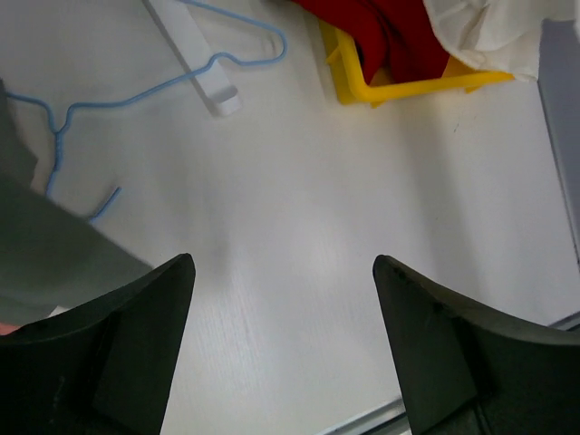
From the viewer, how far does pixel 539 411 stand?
0.06 m

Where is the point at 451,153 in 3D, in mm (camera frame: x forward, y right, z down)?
(458, 209, -88)

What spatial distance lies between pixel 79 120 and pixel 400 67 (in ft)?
1.08

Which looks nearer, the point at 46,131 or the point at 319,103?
the point at 46,131

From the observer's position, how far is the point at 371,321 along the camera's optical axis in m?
0.40

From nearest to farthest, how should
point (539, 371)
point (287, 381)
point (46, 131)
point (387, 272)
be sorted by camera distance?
point (539, 371) → point (387, 272) → point (46, 131) → point (287, 381)

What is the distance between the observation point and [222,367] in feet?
1.12

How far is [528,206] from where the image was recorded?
49.8 cm

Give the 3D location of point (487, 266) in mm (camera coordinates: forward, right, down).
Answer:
(464, 259, 61)

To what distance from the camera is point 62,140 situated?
12.24 inches

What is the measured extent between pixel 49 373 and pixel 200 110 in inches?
12.86

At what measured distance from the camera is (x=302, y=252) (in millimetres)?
379

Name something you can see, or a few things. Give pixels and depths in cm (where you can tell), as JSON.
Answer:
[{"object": "yellow bin", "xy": [408, 86], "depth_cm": 36.6}, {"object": "bare wire hanger", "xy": [147, 91]}]

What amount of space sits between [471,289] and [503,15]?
32.3cm

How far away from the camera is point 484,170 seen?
475 millimetres

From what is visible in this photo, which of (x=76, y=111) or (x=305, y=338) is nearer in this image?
(x=76, y=111)

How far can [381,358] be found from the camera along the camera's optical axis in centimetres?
40.1

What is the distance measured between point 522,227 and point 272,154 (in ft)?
1.22
